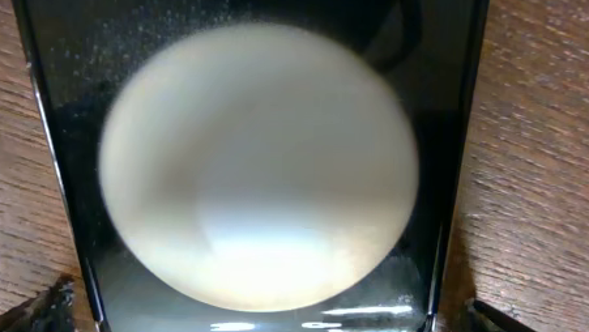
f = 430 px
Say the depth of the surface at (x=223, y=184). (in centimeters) ~7.7 cm
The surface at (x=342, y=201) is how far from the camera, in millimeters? ~80 mm
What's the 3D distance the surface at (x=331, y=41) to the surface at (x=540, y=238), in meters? ~0.065 m
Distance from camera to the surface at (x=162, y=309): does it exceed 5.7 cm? Yes
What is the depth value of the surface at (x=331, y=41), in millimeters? ~72 mm
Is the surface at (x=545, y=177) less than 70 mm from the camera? No
